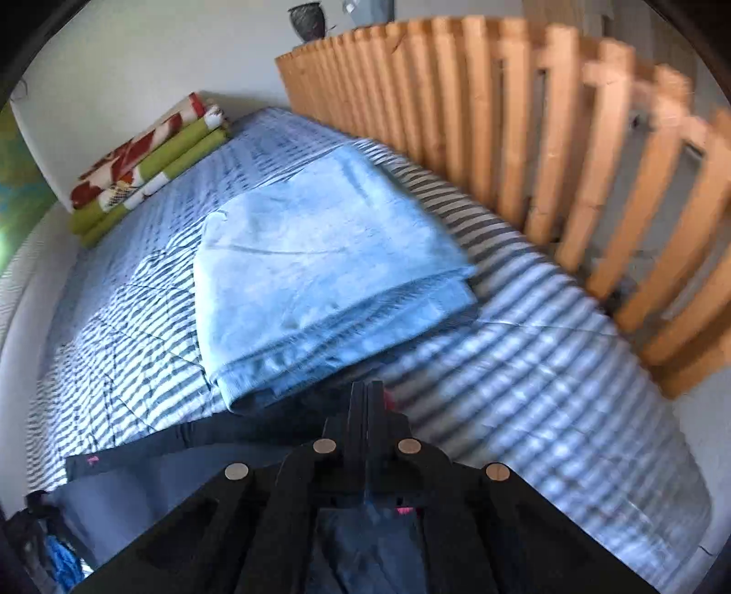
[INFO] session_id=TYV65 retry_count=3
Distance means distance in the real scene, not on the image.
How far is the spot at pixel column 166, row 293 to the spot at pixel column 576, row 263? 25.3in
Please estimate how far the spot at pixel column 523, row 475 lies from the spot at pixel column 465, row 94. 16.5in
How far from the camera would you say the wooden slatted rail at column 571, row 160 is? 7.7in
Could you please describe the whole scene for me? A black gripper is held over a bed with a striped cover, where a folded light blue garment lies near some dark fabric. Folded green and red patterned textiles are stacked at the far end, beside a pale wall. A wooden slatted rail runs along the right side.
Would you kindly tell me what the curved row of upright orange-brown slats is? It is a wooden slatted rail running along the side of the bed.
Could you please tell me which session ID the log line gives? The session ID is TYV65.
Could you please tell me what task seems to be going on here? The gripper seems to be folding or stacking clothes on a bed.
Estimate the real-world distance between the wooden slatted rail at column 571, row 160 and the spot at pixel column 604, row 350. 7.7in
